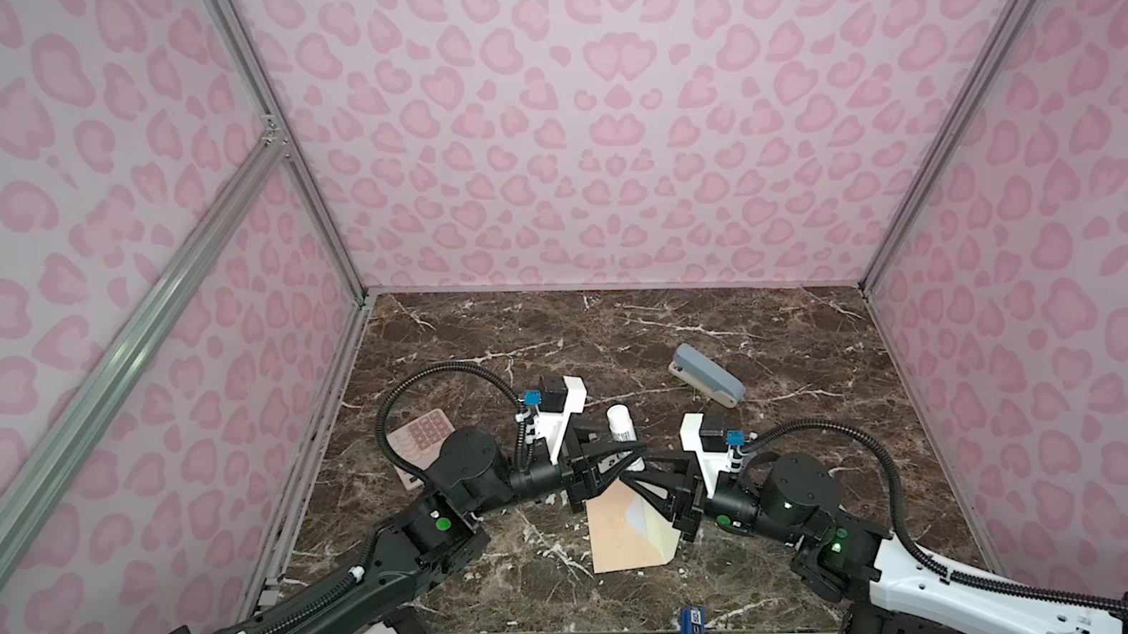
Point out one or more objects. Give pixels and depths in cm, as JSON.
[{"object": "blue grey stapler", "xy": [694, 368], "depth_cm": 102.6}]
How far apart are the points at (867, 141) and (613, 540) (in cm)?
85.1
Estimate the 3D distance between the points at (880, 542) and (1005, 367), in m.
0.547
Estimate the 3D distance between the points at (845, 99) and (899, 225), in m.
0.318
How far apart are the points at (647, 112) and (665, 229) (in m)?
0.263
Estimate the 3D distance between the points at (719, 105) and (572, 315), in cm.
50.9
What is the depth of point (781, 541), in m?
0.588
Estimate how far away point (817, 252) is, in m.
1.209
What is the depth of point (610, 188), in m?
1.078
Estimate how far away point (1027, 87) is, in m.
0.830
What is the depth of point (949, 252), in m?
1.014
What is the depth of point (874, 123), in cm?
97.5
